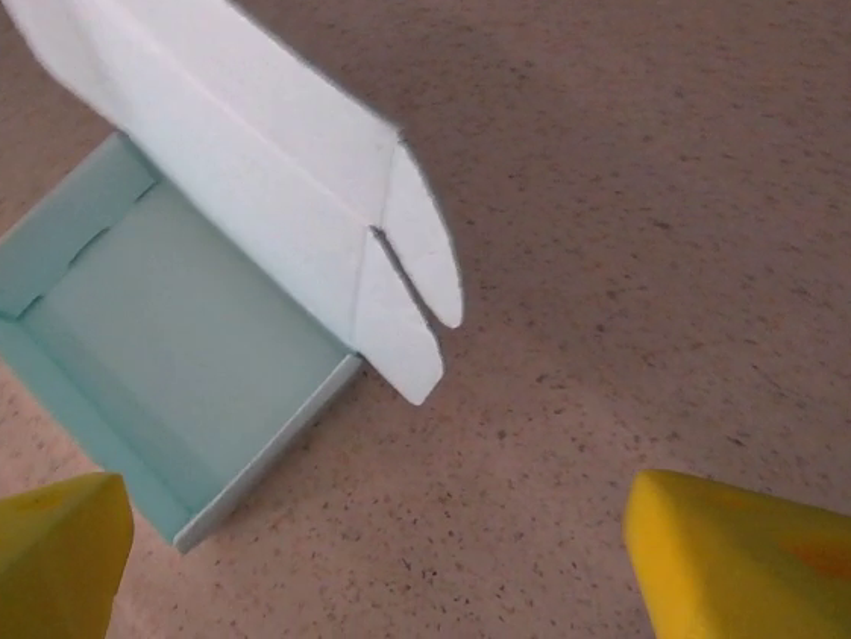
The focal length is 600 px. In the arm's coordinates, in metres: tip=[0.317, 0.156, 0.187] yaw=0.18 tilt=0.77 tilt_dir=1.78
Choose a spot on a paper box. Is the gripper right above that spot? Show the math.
Paper box: pixel (108, 286)
Going straight down, the gripper lands at: (386, 481)
Gap right in the image ≈ -0.135 m
Gap up in the image ≈ 0.093 m
Image right, in the arm's axes = (cos(yaw), sin(yaw)) = (cos(0.18), sin(0.18)) = (0.984, 0.179)
Image up, in the arm's axes = (-sin(yaw), cos(yaw)) = (-0.179, 0.984)
Move = gap right · image right + gap up · image up = -0.135 · (0.984, 0.179) + 0.093 · (-0.179, 0.984) = (-0.149, 0.067) m
Target = tip + move = (0.317, 0.156) + (-0.149, 0.067) = (0.168, 0.223) m
Length of the move = √((-0.149)² + 0.067²) = 0.163 m
Lined up (within 0.02 m)? 0.163 ≥ 0.02, so no
